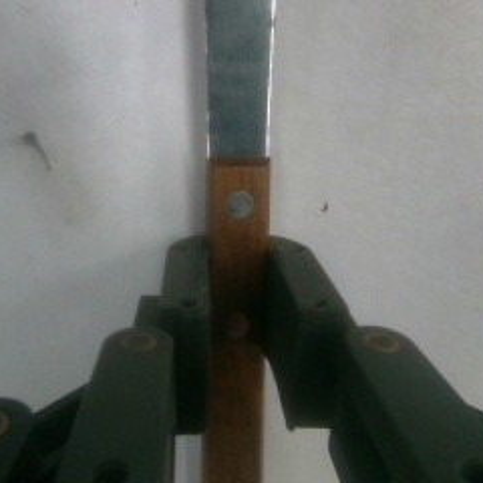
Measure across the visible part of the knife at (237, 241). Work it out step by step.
True size ≈ 1.2 cm
Endpoints: (211, 241), (269, 241)
Size in the image = 269 - 211 = 58 px
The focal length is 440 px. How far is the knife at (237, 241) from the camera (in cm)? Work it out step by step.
Distance = focal length * true size / size in the image = 440 * 1.2 / 58 = 9.1 cm
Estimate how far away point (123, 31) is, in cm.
9.5
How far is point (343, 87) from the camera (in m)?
0.104
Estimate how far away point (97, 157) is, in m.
0.101
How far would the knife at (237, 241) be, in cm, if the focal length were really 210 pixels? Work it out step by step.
Distance = focal length * true size / size in the image = 210 * 1.2 / 58 = 4.3 cm
